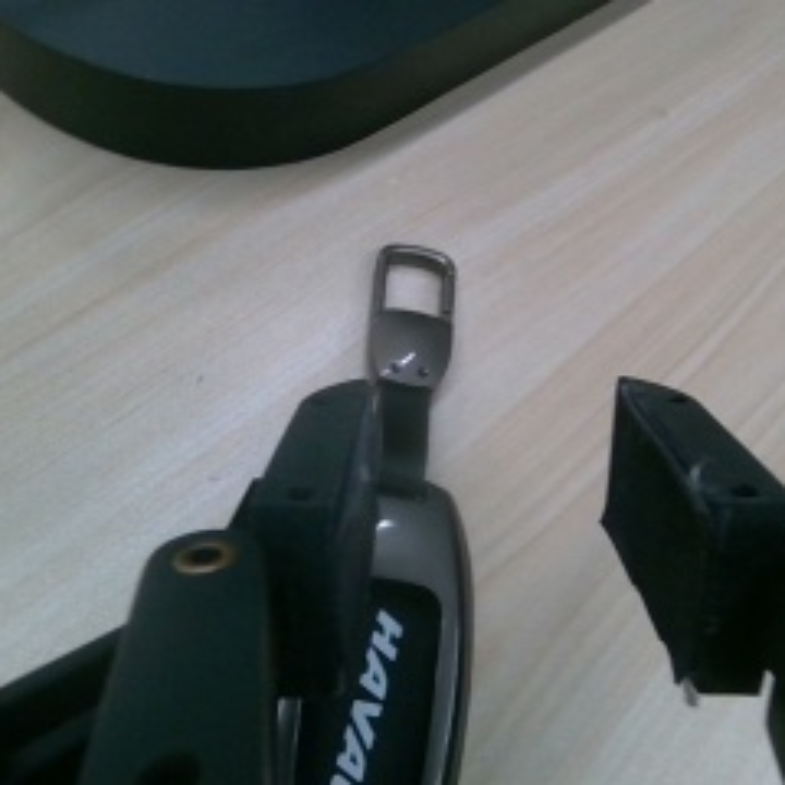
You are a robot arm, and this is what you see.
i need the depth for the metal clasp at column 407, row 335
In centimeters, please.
17.5 centimeters
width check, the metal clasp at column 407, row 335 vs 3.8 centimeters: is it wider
No
